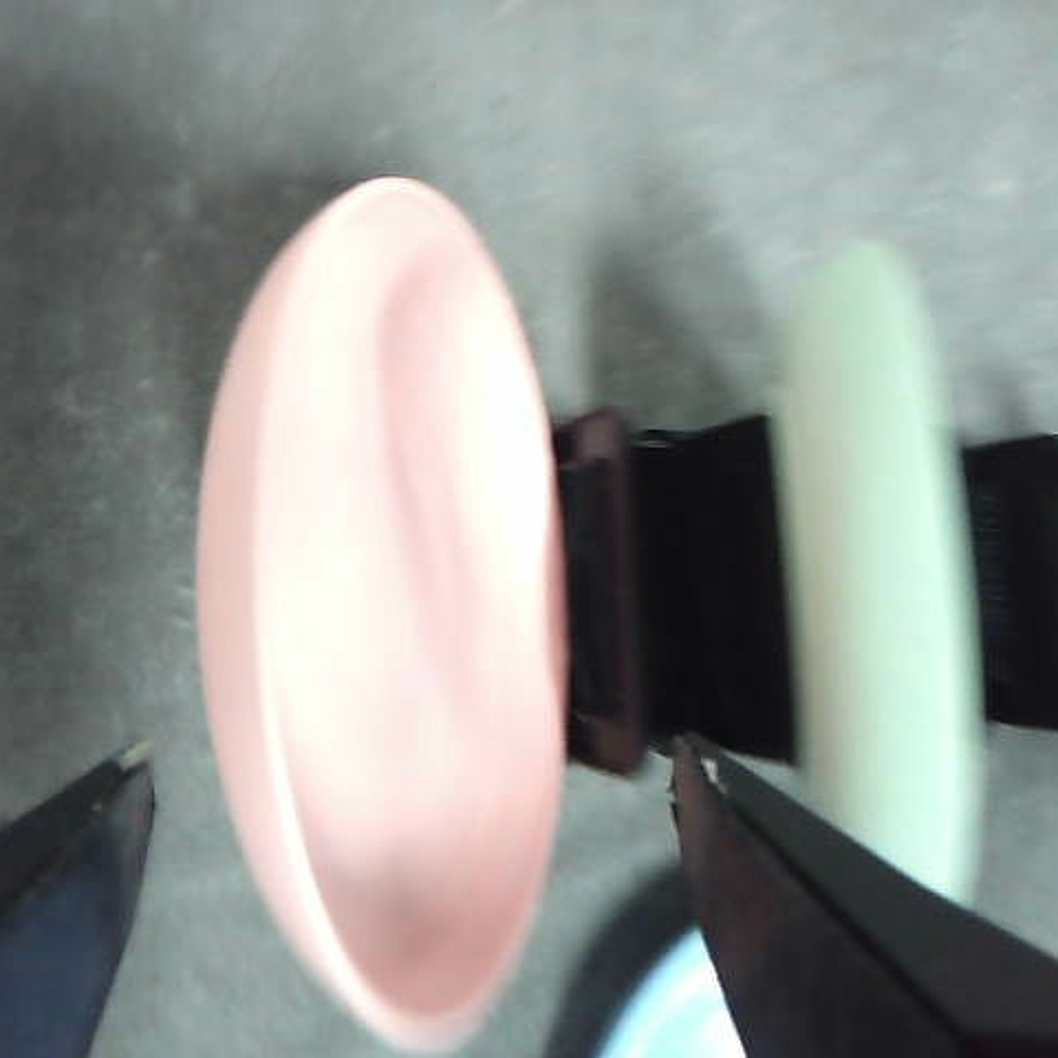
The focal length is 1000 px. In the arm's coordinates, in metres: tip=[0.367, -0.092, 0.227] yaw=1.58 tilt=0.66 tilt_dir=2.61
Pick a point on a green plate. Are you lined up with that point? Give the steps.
Green plate: at (876, 554)
Going straight down, the gripper lands at: (179, 744)
Error right in the image ≈ 0.121 m
Error up in the image ≈ 0.042 m
Image right, in the arm's axes = (cos(yaw), sin(yaw)) = (cos(1.58), sin(1.58)) = (-0.009, 1.000)
Image up, in the arm's axes = (-sin(yaw), cos(yaw)) = (-1.000, -0.009)
Move = error right × image right + error up × image up = 0.121 × (-0.009, 1.000) + 0.042 × (-1.000, -0.009) = (-0.043, 0.121) m
Goal = tip + move = (0.367, -0.092) + (-0.043, 0.121) = (0.324, 0.029) m
Distance to move = √((-0.043)² + 0.121²) = 0.128 m
Lined up (within 0.02 m)? 0.128 ≥ 0.02, so no
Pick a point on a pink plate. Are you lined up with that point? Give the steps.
Pink plate: at (382, 598)
Going straight down, the gripper lands at: (179, 744)
Error right in the image ≈ 0.040 m
Error up in the image ≈ 0.039 m
Image right, in the arm's axes = (cos(yaw), sin(yaw)) = (cos(1.58), sin(1.58)) = (-0.009, 1.000)
Image up, in the arm's axes = (-sin(yaw), cos(yaw)) = (-1.000, -0.009)
Move = error right × image right + error up × image up = 0.040 × (-0.009, 1.000) + 0.039 × (-1.000, -0.009) = (-0.039, 0.040) m
Goal = tip + move = (0.367, -0.092) + (-0.039, 0.040) = (0.328, -0.052) m
Distance to move = √((-0.039)² + 0.040²) = 0.056 m
Lined up (within 0.02 m)? 0.056 ≥ 0.02, so no
